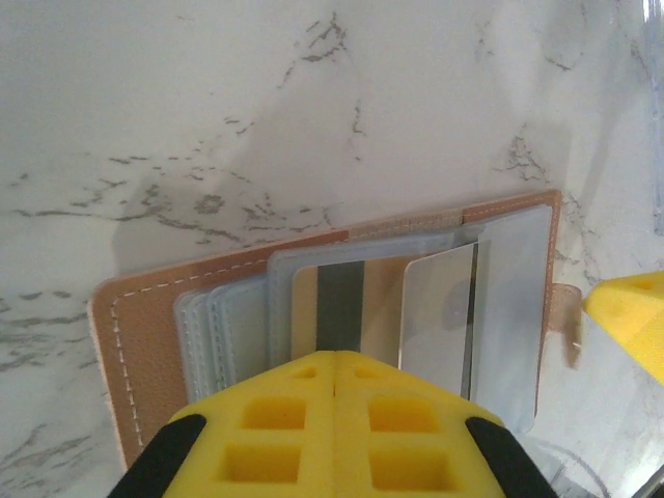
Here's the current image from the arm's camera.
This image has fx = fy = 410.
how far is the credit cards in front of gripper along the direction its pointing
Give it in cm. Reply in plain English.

Around 0.6 centimetres forward.

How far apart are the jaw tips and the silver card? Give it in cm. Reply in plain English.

It's 3.9 centimetres.

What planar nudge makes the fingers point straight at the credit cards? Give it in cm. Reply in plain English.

Roughly 0.1 centimetres right and 1.5 centimetres up.

